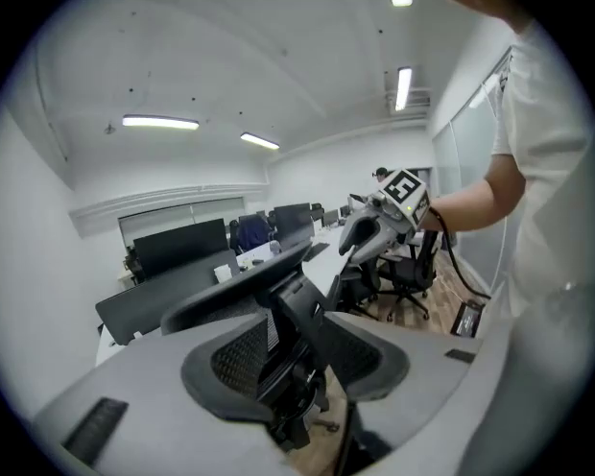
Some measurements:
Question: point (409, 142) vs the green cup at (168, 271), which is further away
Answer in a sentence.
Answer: I don't see the green cup anywhere in the frame.

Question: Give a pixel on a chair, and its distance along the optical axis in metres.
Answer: (250, 283), 0.16 metres

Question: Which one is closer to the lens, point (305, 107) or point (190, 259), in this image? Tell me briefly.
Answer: Looks like point (190, 259).

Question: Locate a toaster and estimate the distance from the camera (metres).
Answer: I can't find the toaster in this picture.

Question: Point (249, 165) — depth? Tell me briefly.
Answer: Depth: 4.43 metres.

